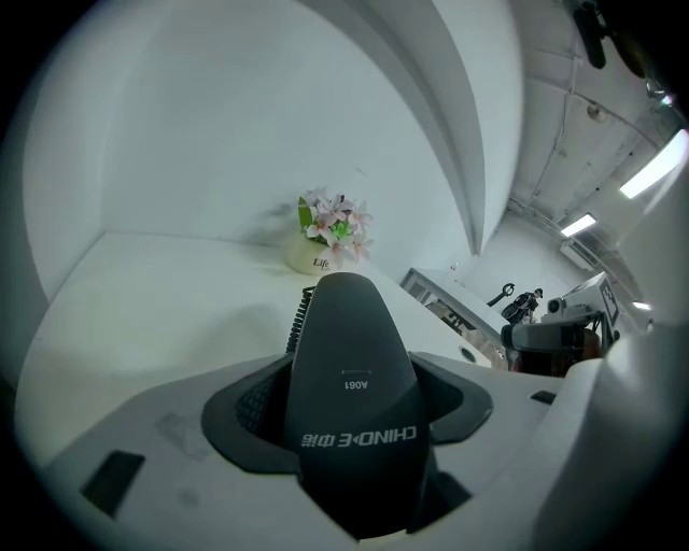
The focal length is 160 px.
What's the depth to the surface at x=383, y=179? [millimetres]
492

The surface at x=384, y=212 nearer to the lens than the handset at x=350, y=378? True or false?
False.

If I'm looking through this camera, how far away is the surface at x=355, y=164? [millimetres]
399

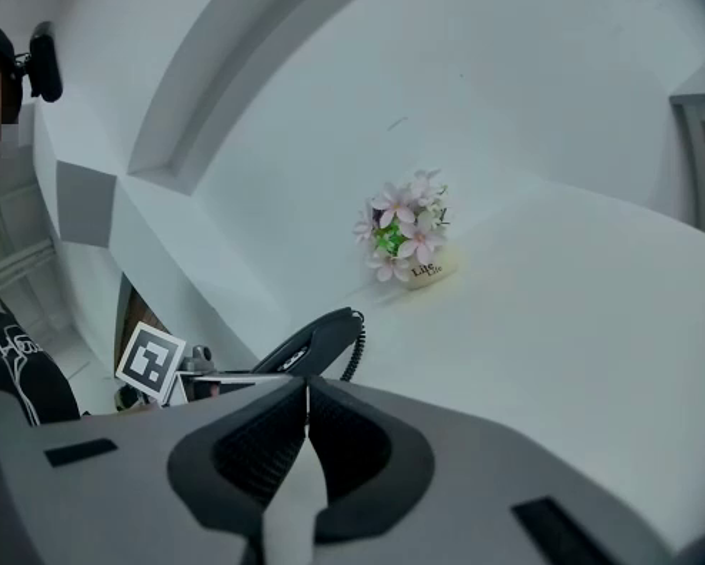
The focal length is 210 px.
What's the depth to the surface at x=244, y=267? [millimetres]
611

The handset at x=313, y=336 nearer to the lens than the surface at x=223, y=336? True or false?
True.

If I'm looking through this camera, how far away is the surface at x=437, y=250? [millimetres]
365

